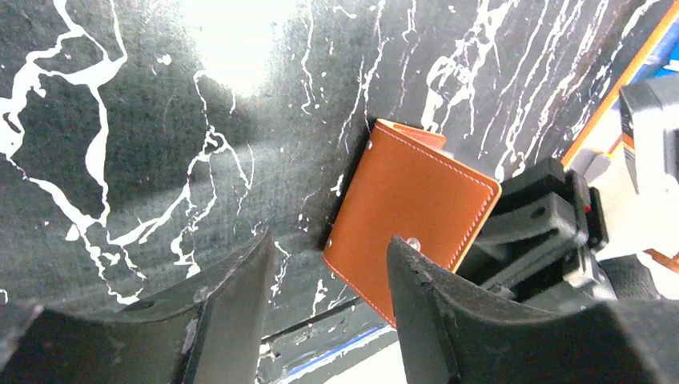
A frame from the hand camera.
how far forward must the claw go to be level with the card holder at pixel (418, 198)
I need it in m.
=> Depth-wise, along the approach, the card holder at pixel (418, 198) lies in front of the fingers by 0.041 m.
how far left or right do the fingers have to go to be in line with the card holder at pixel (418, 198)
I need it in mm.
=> The side-to-side move that centers the gripper on the card holder at pixel (418, 198) is 50 mm right.
